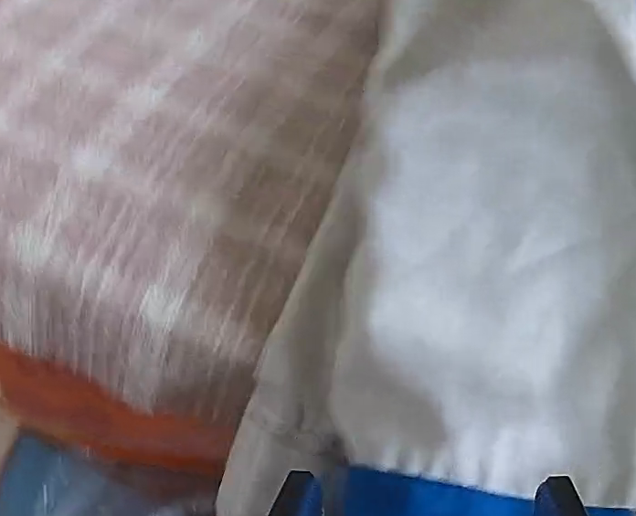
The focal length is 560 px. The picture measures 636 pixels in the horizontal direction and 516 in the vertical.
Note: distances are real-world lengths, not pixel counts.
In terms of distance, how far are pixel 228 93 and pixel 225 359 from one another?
117 millimetres

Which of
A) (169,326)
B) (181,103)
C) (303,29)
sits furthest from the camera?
(303,29)

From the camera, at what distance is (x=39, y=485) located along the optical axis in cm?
35.0

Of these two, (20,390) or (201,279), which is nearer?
(201,279)

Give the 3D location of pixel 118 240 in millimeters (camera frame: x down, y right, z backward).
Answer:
(-7, -67, -181)

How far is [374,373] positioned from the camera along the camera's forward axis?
0.162 m

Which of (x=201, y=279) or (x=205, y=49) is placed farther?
(x=205, y=49)

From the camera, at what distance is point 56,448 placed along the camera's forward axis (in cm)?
36.6

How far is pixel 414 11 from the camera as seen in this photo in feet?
0.976

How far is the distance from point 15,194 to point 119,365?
69mm

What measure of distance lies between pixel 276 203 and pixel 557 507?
0.505 feet

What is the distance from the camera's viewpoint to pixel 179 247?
18.9cm

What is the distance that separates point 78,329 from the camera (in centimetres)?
17.5

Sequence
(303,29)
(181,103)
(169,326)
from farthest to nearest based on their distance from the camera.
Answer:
(303,29) > (181,103) > (169,326)

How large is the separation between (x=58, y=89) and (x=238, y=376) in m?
0.135

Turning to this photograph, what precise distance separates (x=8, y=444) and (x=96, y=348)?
251mm

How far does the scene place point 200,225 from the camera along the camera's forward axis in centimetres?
19.6

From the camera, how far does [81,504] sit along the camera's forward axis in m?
0.357

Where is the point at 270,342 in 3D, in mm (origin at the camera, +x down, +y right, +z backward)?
(26, -15, -180)

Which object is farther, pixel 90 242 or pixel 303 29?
pixel 303 29

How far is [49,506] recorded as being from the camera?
1.137ft

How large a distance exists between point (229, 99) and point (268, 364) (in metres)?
0.119

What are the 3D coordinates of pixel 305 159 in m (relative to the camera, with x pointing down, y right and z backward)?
(-0.041, -0.006, -0.233)
